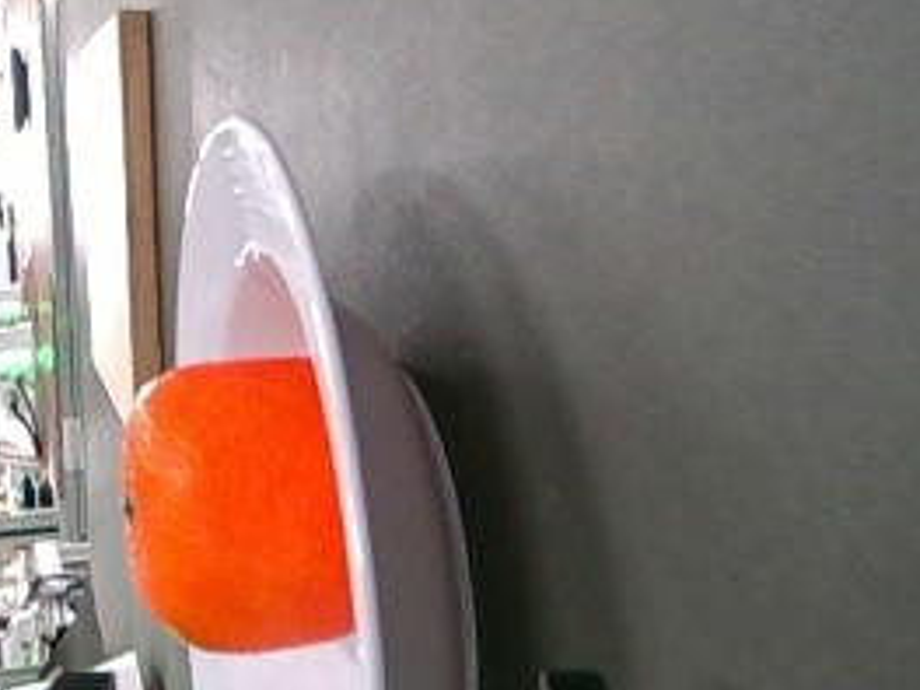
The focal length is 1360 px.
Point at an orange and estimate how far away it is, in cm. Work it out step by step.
Position in the image: (236, 502)
Opposite edges: (219, 361), (248, 653)
Size in the image = sqrt((248 - 219)^2 + (653 - 361)^2) = 293 px
Physical size ≈ 6.2 cm
Distance = focal length * physical size / size in the image = 1360 * 6.2 / 293 = 28.8 cm
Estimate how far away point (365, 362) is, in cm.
24.9
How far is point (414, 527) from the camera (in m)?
0.23
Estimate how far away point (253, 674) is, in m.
0.37
